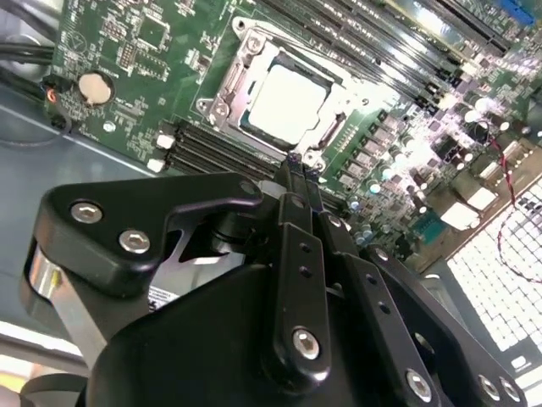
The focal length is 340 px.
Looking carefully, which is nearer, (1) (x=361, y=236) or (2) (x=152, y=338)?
(2) (x=152, y=338)

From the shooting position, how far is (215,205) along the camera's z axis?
9.8 centimetres

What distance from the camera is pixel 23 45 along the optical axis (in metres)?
0.22

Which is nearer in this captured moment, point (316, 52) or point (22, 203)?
point (22, 203)

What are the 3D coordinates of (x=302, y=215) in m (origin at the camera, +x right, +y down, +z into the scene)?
(0.011, 0.005, 0.112)

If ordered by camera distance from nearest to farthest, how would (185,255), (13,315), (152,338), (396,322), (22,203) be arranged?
1. (152,338)
2. (396,322)
3. (185,255)
4. (13,315)
5. (22,203)

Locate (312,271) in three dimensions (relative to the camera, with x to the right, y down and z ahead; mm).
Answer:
(11, 17, 84)

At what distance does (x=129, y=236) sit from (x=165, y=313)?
1.9 centimetres

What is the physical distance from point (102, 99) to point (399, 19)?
0.19 meters

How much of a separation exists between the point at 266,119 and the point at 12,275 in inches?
6.34

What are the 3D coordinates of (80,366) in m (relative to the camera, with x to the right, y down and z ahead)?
(-0.076, 0.067, 0.134)

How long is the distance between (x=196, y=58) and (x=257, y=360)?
19.6 cm

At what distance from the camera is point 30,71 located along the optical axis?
0.757 feet

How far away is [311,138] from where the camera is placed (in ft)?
0.76

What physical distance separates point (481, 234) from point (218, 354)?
239 millimetres

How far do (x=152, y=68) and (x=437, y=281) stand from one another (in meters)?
0.25

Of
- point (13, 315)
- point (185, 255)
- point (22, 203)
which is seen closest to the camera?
point (185, 255)

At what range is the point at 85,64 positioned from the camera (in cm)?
21.4

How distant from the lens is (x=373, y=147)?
0.24 meters

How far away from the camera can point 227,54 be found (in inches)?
8.27

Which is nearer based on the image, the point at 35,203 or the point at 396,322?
the point at 396,322

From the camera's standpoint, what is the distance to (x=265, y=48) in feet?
0.66

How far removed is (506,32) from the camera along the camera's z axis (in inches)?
7.94
